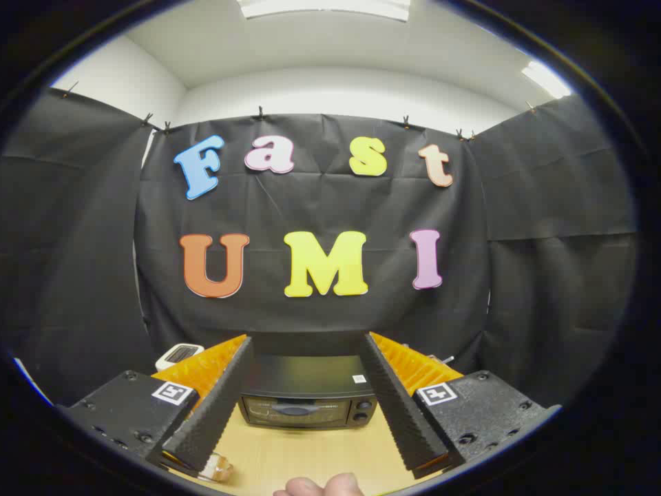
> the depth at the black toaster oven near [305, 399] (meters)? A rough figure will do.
0.39 m
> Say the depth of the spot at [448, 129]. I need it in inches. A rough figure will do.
52 in
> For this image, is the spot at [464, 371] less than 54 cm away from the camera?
no
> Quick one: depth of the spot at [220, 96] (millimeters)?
1094 mm
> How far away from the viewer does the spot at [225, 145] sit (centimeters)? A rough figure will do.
93 cm
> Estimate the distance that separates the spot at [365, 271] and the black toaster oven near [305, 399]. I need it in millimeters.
651 mm
